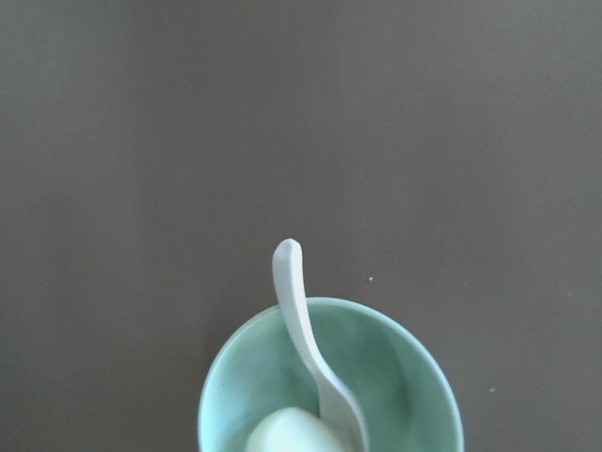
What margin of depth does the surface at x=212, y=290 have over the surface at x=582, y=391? 0.057 m
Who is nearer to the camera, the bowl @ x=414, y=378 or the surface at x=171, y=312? the bowl @ x=414, y=378
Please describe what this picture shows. The picture shows a pale green bowl on a plain dark grey surface, with a white spoon and a rounded white item inside it.
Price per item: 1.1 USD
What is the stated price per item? 1.1 USD
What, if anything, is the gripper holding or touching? No gripper is clearly visible, so it cannot be determined whether anything is being held or touched.
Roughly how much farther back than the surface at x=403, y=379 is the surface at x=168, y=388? 0.068 m
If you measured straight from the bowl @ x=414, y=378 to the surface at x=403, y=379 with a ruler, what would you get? 0.006 m
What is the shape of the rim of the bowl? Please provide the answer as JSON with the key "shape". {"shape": "round"}
